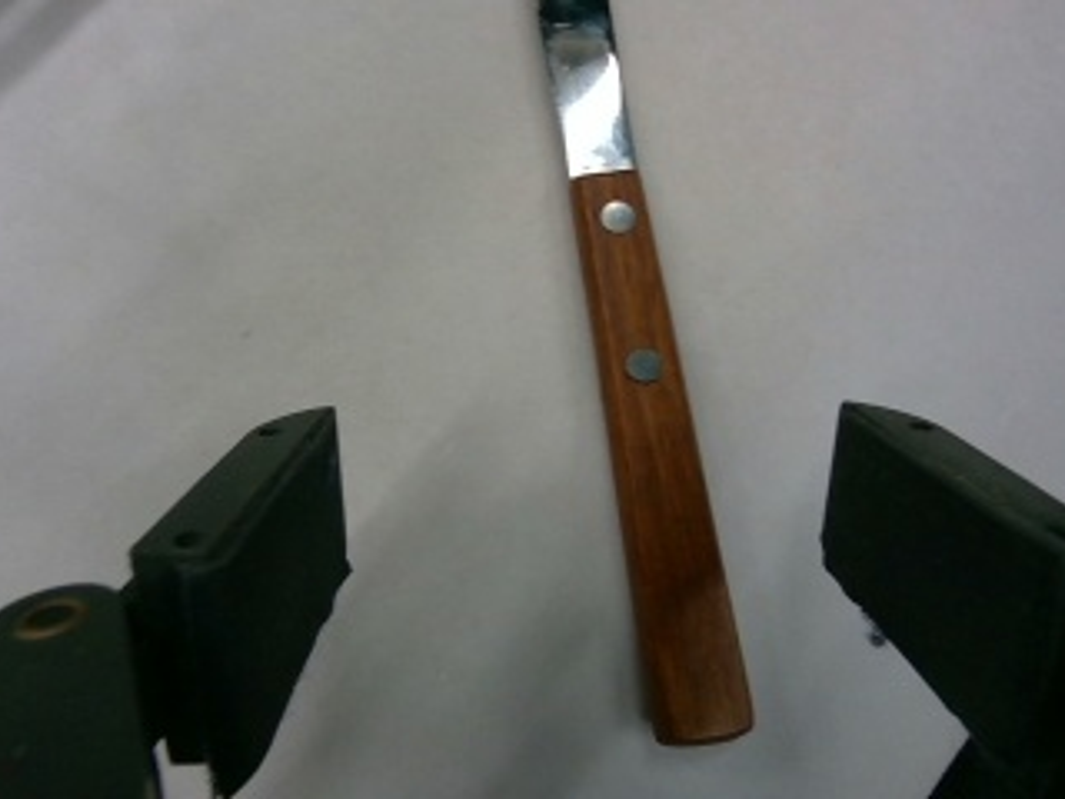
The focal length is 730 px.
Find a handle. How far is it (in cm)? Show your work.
Position in the image: (657, 501)
Endpoints: (609, 173), (706, 740)
Apparent size = √((706 - 609)² + (740 - 173)²) = 575 px
Real size ≈ 9.7 cm
Depth = focal length × real size / apparent size = 730 × 9.7 / 575 = 12.3 cm
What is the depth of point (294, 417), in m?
0.091
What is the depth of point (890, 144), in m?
0.145
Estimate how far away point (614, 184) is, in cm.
13.1
